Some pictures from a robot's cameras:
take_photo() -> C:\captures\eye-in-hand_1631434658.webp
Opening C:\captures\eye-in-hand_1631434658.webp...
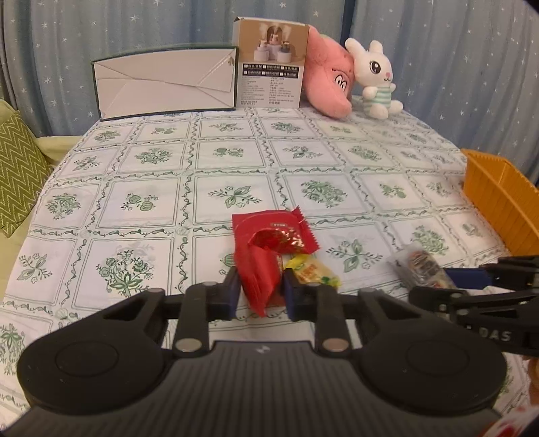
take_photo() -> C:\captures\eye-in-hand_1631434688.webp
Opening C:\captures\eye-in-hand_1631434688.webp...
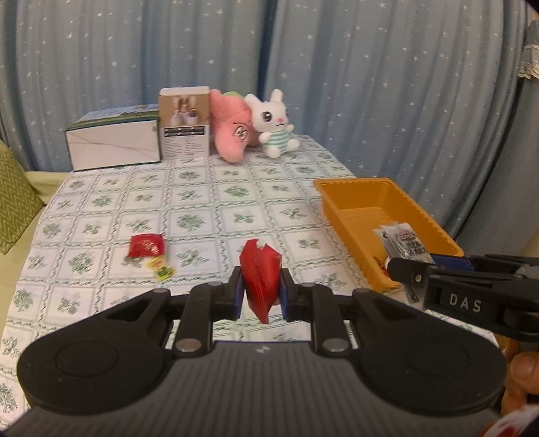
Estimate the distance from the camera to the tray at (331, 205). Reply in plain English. The camera depth at the tray at (331, 205) is 0.430 meters.
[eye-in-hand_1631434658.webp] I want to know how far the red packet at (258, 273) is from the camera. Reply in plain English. The z-distance from the camera to the red packet at (258, 273) is 0.130 meters.
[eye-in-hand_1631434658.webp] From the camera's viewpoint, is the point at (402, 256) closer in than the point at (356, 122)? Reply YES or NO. YES
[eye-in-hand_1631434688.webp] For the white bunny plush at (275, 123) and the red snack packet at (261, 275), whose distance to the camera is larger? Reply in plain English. Out of the white bunny plush at (275, 123) and the red snack packet at (261, 275), the one further from the camera is the white bunny plush.
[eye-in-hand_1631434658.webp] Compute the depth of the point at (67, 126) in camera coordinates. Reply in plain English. The distance from the camera to the point at (67, 126) is 0.811 meters.
